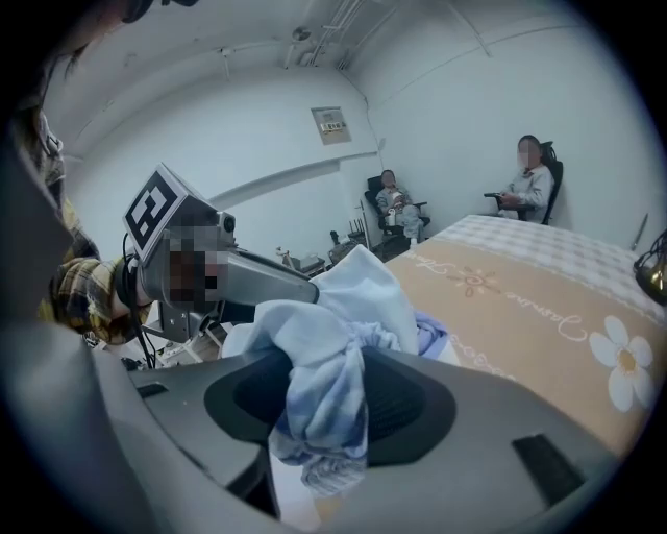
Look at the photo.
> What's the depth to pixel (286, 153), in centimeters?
Looks like 138.0 cm.
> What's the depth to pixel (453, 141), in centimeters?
Looks like 95.9 cm.
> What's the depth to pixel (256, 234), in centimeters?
Looks like 155.5 cm.
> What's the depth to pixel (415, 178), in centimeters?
Looks like 152.9 cm.
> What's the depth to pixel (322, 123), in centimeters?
Looks like 140.7 cm.
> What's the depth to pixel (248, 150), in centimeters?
Looks like 123.4 cm.
